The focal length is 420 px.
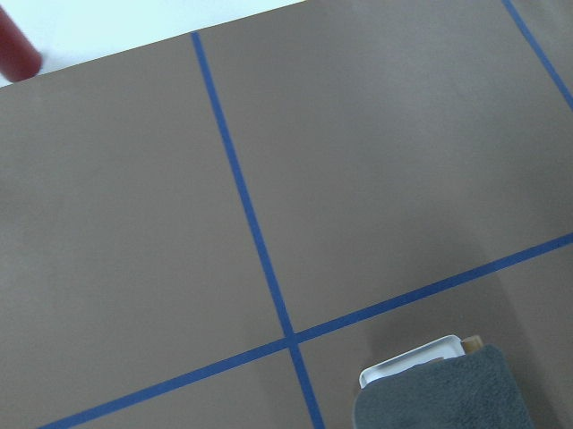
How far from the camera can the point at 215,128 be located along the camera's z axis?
483 millimetres

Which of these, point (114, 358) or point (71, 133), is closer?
point (114, 358)

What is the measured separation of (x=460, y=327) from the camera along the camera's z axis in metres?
0.407

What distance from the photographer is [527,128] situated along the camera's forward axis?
0.471 metres

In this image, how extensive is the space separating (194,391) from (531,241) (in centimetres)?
37.0

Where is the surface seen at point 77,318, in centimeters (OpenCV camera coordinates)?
(-21.1, 10.3, 42.0)

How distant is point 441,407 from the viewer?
11.20 inches

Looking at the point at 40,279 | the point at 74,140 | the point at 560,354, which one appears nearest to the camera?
the point at 560,354

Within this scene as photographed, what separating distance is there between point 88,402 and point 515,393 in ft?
1.204

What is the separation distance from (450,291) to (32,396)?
0.420 metres

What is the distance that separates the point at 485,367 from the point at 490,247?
0.580 feet

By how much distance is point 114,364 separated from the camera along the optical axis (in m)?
0.405

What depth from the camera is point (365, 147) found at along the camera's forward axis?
470mm

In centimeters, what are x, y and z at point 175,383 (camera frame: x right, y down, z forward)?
(-10.7, 16.0, 39.8)

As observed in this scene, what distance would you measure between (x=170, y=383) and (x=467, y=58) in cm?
49.4

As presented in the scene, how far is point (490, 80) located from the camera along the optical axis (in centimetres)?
49.2

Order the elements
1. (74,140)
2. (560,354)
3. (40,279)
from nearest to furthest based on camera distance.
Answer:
(560,354) < (40,279) < (74,140)

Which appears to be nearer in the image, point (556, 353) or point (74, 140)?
point (556, 353)

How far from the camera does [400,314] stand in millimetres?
412

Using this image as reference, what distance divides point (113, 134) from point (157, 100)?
0.065 metres

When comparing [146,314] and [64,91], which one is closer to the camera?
[146,314]

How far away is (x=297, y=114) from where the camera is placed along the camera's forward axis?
0.486 m

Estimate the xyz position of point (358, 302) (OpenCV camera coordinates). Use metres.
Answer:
(0.072, 0.086, 0.417)
